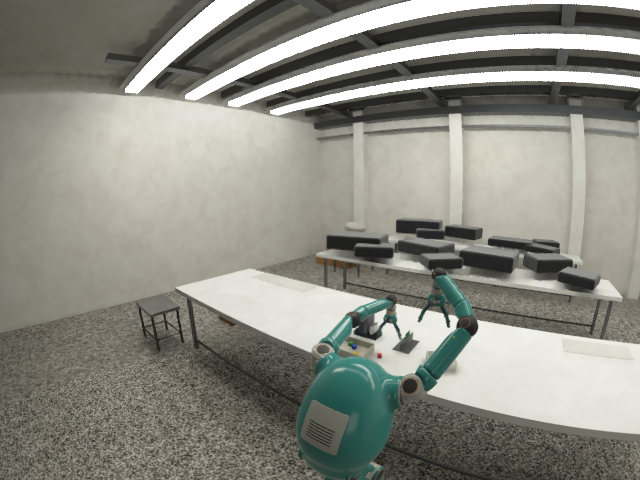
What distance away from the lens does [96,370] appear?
2.504 metres

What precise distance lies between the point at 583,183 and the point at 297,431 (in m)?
6.370

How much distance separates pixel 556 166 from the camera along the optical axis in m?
4.707

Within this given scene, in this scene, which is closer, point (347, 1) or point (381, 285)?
point (347, 1)

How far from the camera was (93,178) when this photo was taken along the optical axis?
12.771ft

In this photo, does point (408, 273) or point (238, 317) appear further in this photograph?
point (408, 273)

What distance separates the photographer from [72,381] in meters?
2.203

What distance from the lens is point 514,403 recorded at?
114.9cm

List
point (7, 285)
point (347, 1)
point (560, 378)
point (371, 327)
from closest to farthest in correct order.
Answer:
point (560, 378)
point (371, 327)
point (347, 1)
point (7, 285)

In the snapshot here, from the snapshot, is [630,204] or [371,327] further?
[630,204]

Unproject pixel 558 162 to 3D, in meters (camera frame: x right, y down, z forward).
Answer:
(4.857, -1.578, 4.664)

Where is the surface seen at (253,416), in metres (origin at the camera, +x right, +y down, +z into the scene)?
(-0.562, 1.492, 2.211)

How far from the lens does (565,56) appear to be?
251.5 centimetres

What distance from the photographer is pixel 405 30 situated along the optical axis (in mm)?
3118

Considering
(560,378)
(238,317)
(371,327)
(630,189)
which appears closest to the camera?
(560,378)

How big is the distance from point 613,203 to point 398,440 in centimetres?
611.5

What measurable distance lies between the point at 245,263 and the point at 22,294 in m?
4.724

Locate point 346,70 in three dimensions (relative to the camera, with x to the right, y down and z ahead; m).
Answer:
(0.394, -2.521, 3.997)

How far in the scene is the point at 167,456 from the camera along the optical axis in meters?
1.624

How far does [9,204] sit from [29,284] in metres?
1.275

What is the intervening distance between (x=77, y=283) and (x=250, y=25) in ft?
15.167

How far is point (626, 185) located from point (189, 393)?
790.3 centimetres

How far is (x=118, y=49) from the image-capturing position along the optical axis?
2975mm
